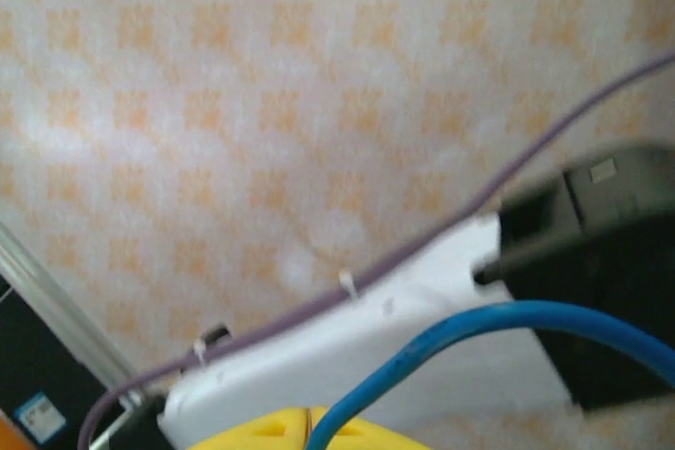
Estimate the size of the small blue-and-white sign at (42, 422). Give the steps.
Actual span ≈ 7.3 cm
Edge pixels: (25, 402), (55, 437)
Span in pixels = √((55 − 25)² + (437 − 402)²) = 46 px
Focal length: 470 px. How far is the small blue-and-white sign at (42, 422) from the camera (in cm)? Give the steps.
Distance = focal length × actual span ÷ span in pixels = 470 × 7.3 ÷ 46 = 74.6 cm
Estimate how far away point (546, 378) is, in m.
0.139
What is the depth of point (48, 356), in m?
0.749
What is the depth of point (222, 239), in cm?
59.7
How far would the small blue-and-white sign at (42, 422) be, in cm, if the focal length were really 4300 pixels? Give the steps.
Distance = focal length × actual span ÷ span in pixels = 4300 × 7.3 ÷ 46 = 682.4 cm
